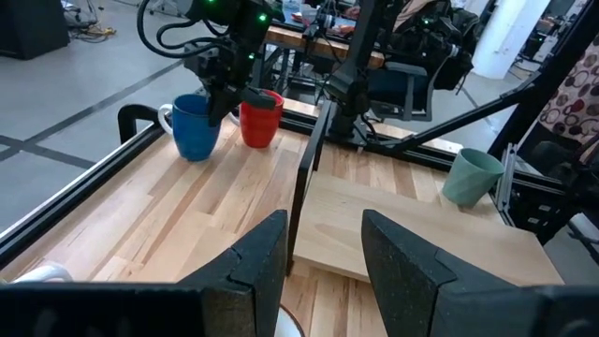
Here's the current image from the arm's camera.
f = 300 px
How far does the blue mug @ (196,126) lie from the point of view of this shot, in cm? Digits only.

52

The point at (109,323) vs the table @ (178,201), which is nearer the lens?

point at (109,323)

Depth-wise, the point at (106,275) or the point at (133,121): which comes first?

point at (106,275)

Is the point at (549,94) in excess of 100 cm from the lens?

no

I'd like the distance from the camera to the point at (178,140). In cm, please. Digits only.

55

